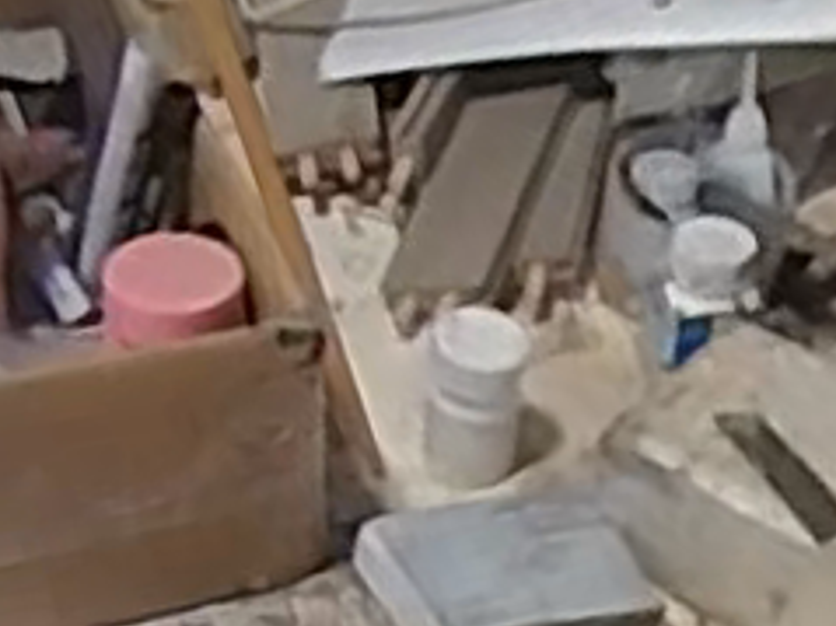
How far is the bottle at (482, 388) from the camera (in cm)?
86.9
